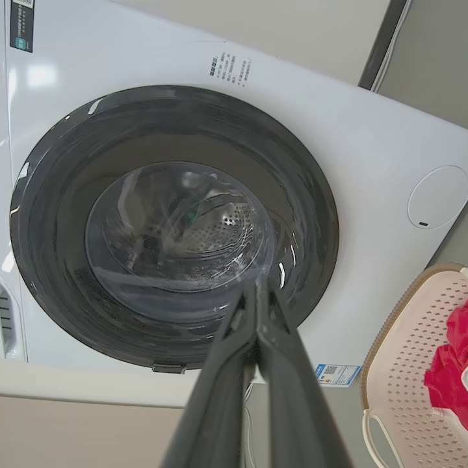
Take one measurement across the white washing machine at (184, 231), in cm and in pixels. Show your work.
True size: about 55.6 cm
Endpoints: (170, 372), (205, 32)
Size in pixels = sqrt((205 - 170)^2 + (372 - 32)^2) = 342 px
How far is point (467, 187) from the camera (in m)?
0.532
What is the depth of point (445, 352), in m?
0.514
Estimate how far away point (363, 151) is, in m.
0.482
